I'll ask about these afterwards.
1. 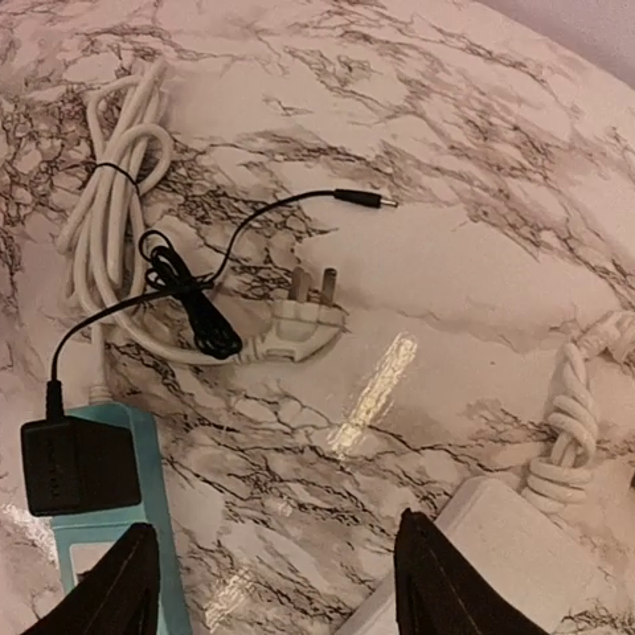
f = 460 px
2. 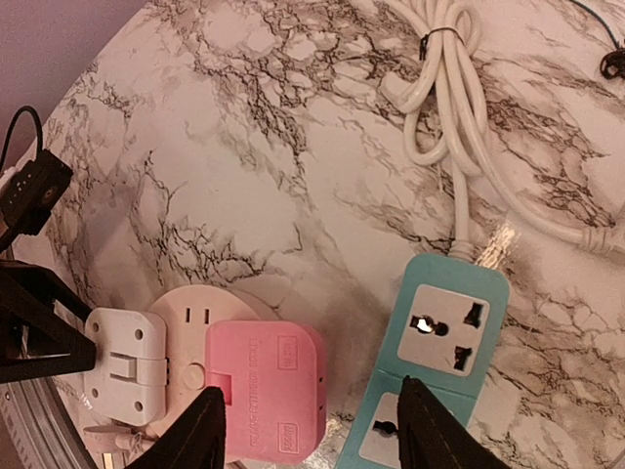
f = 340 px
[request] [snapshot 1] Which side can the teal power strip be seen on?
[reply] left
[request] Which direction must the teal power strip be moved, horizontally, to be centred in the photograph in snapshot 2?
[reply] left
